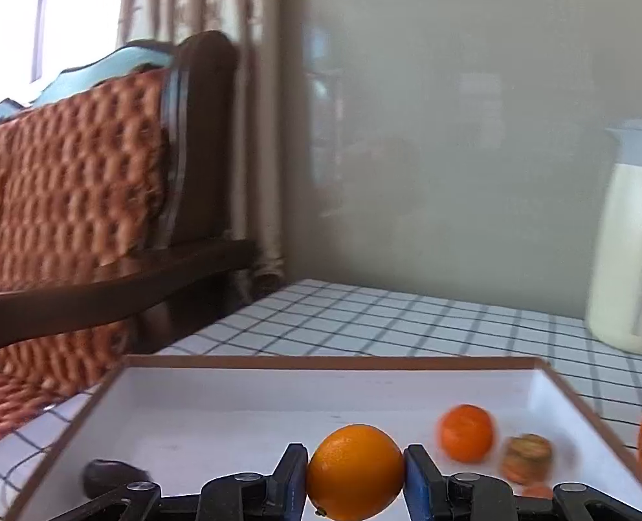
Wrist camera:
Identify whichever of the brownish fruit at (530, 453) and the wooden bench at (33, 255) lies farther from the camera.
The wooden bench lies farther out.

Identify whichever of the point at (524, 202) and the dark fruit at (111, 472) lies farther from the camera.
The point at (524, 202) lies farther out.

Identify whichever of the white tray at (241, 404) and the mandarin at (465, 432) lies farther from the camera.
The white tray lies farther out.

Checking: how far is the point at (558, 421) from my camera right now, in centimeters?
Somewhere near 30.4 centimeters.

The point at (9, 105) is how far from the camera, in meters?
The point at (9, 105) sits about 0.964 meters away.

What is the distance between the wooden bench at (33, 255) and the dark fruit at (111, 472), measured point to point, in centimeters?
Somewhere around 66.8 centimeters.

